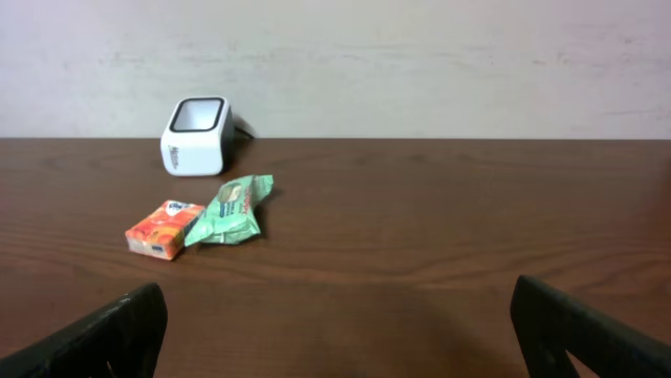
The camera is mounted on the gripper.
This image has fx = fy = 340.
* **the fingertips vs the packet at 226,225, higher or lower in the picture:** Lower
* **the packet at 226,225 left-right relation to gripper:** Left
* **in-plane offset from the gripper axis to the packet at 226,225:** Left: 11.2 centimeters and down: 11.2 centimeters
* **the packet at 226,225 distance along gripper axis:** 23.4 centimeters
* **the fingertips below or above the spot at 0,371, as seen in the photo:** Above
